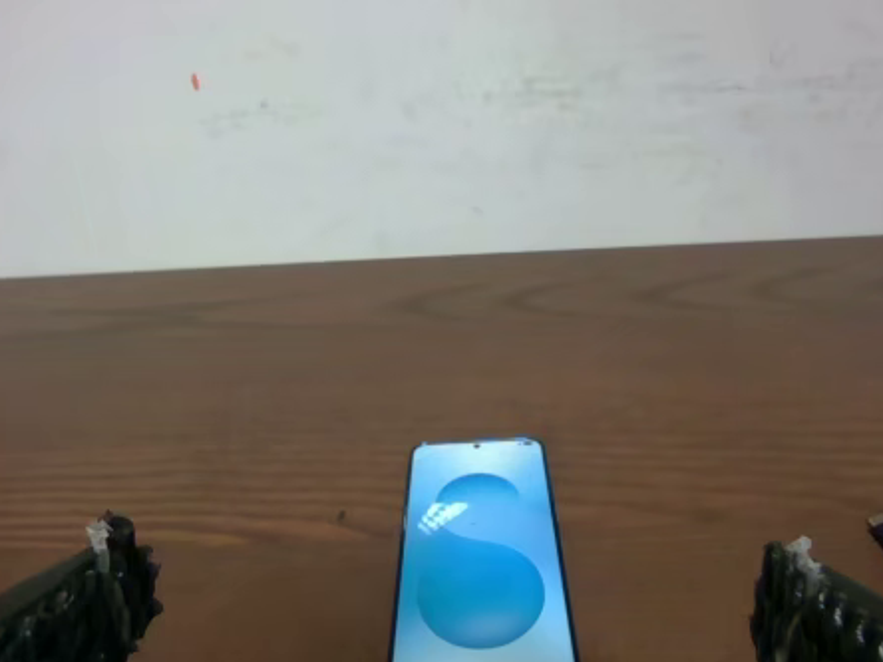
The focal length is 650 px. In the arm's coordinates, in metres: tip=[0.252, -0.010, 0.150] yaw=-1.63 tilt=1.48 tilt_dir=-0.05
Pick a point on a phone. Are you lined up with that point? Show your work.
Phone: pixel (484, 655)
Going straight down, the gripper lands: below the picture
Gap right in the picture ≈ 0.004 m
Gap up in the picture ≈ 0.092 m
Picture right, in the arm's axes = (cos(yaw), sin(yaw)) = (cos(-1.63), sin(-1.63)) = (-0.059, -0.998)
Picture up, in the arm's axes = (-sin(yaw), cos(yaw)) = (0.998, -0.059)
Move = gap right · picture right + gap up · picture up = 0.004 · (-0.059, -0.998) + 0.092 · (0.998, -0.059) = (0.092, -0.009) m
Goal = tip + move = (0.252, -0.010) + (0.092, -0.009) = (0.344, -0.019) m
Length of the move = √(0.092² + (-0.009)²) = 0.092 m
Lined up (within 0.02 m)? 0.092 ≥ 0.02, so no
